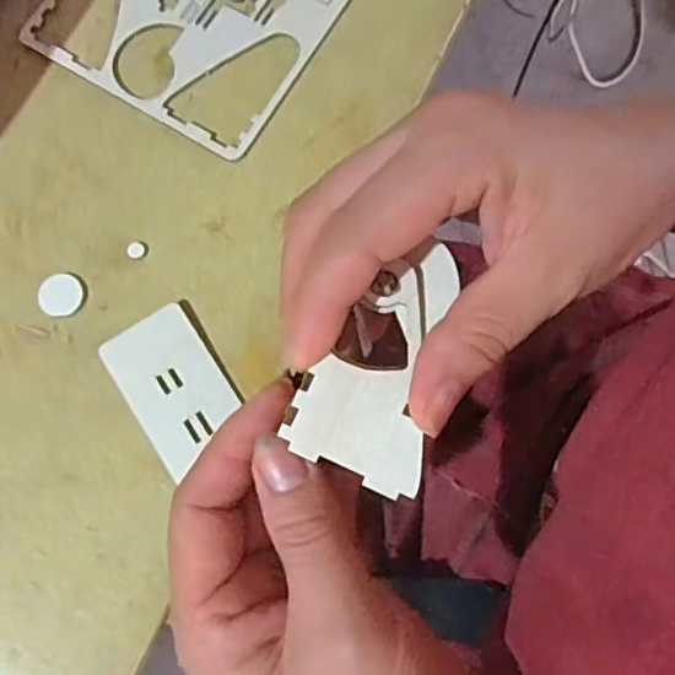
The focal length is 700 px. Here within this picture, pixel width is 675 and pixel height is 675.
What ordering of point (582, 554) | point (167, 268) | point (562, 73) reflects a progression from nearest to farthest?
point (582, 554)
point (167, 268)
point (562, 73)

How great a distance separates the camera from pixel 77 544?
0.33 meters

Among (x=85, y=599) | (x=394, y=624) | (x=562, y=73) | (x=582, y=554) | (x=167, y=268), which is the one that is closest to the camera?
(x=394, y=624)

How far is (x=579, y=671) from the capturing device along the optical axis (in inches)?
8.56

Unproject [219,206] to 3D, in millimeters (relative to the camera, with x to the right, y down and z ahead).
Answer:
(-61, -67, 362)

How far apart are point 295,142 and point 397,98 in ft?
0.20

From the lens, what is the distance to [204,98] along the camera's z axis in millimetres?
376

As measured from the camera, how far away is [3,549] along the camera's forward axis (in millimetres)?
327

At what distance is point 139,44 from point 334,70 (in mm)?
107

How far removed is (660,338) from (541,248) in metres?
0.09

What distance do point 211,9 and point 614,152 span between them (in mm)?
264

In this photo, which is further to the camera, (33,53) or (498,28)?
(498,28)

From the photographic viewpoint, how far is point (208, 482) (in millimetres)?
225

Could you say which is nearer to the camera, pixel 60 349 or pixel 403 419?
pixel 403 419

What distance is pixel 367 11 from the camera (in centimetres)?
38.7

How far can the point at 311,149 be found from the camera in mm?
365

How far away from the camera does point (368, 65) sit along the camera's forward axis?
379 millimetres

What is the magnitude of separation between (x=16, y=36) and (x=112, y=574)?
0.29m

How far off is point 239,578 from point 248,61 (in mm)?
274

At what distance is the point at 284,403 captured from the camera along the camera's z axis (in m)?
0.23

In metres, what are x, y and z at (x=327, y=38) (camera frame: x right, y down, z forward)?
(-0.006, -0.163, 0.383)

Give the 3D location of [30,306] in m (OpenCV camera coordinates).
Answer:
(-0.154, -0.016, 0.351)

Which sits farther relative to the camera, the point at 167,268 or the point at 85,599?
the point at 167,268
